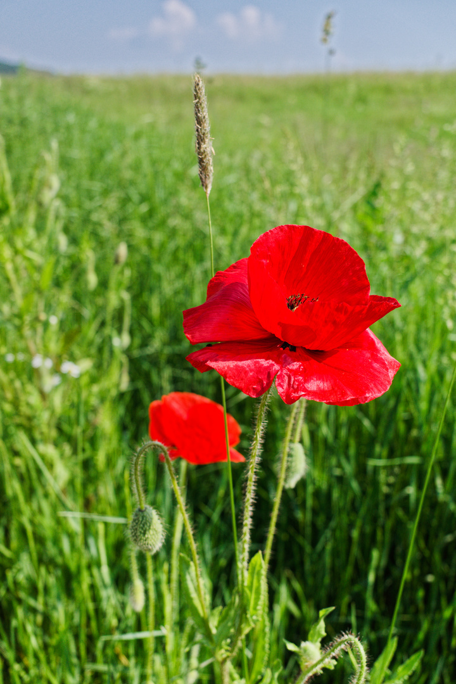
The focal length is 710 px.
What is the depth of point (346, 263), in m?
0.28
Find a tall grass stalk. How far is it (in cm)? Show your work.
Position in the image: (207, 187)
Edges: (197, 74), (238, 580)
Size in the image = √((238 − 197)² + (580 − 74)²) = 508 px
Actual size ≈ 18.7 cm
Distance = focal length × actual size ÷ size in the image = 710 × 18.7 ÷ 508 = 26.1 cm
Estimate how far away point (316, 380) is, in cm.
24.9
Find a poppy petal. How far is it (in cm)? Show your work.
Position in the image: (336, 322)
Edges: (282, 339), (398, 303)
Size in the image = √((398 − 282)² + (339 − 303)²) = 121 px
Actual size ≈ 4.5 cm
Distance = focal length × actual size ÷ size in the image = 710 × 4.5 ÷ 121 = 26.4 cm
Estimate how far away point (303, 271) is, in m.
0.29
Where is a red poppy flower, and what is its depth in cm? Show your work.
Position in the image: (294, 322)
Edges: (183, 311), (399, 365)
Size in the image = √((399 − 183)² + (365 − 311)²) = 223 px
Actual size ≈ 8.3 cm
Distance = focal length × actual size ÷ size in the image = 710 × 8.3 ÷ 223 = 26.4 cm
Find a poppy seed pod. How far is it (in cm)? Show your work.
Position in the image: (147, 530)
Edges: (144, 507), (151, 553)
Size in the image = √((151 − 144)² + (553 − 507)²) = 47 px
Actual size ≈ 2.1 cm
Distance = focal length × actual size ÷ size in the image = 710 × 2.1 ÷ 47 = 31.7 cm
